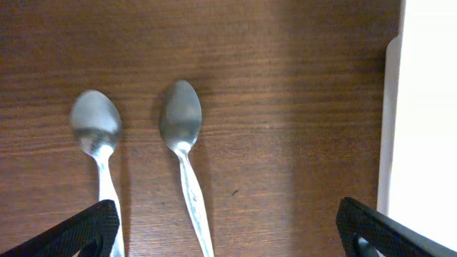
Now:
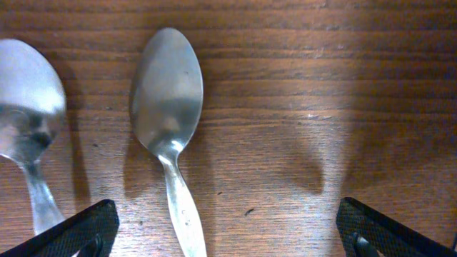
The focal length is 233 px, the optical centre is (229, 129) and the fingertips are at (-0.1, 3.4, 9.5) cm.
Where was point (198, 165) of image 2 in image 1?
[200, 161]
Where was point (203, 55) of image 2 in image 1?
[202, 94]
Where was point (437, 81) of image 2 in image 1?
[342, 102]
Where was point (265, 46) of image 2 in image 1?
[237, 87]
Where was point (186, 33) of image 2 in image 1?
[191, 83]
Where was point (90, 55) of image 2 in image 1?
[135, 97]
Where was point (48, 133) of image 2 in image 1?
[110, 143]
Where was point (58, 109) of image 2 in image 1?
[117, 129]
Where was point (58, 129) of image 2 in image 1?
[116, 141]
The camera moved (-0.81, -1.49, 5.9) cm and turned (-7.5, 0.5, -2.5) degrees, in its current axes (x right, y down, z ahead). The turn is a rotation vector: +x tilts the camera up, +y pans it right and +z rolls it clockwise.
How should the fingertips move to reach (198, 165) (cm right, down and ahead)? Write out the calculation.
In image 1: (200, 161)
Lens distortion: small
With the camera's turn undone = (200, 161) rotated by (7.5, -0.5, 2.5) degrees = (198, 129)
Parallax in y = 129 - 165 = -36 px
Pixels from centre = 129 - 129 = 0 px
Depth = (focal length · move down - pixels from centre · move ahead) / parallax = (233 · (-1.49) - 0 · 5.9) / (-36) = (-347.17 - 0) / (-36) = -347.17 / (-36) = 9.6 cm
Right of the camera = (x - centre x) · depth / focal length = (198 - 229) · 9.6 / 233 = -1.3 cm
Down from the camera = (y - centre y) · depth / focal length = (165 - 129) · 9.6 / 233 = 1.5 cm
From the fingertips = (right, down, depth) - fingertips = (-1.3, 1.5, 9.6) - (-0.1, 3.4, 9.5) = (-1.2, -1.9, 0.1) cm
Is that point where the fingertips would close? maybe
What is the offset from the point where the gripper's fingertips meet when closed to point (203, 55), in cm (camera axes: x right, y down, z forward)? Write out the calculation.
In image 1: (202, 94)
Lens distortion: small
With the camera's turn undone = (202, 94) rotated by (7.5, -0.5, 2.5) degrees = (201, 61)
Parallax in y = 61 - 55 = 6 px, too small to triangulate
Depth by eye ≈ 8.6 cm
Right of the camera = (x - centre x) · depth / focal length = (203 - 229) · 8.6 / 233 = -1.0 cm
Down from the camera = (y - centre y) · depth / focal length = (55 - 129) · 8.6 / 233 = -2.7 cm
From the fingertips = (right, down, depth) - fingertips = (-1.0, -2.7, 8.6) - (-0.1, 3.4, 9.5) = (-0.9, -6.1, -0.9) cm
Is that point where the fingertips would close? no
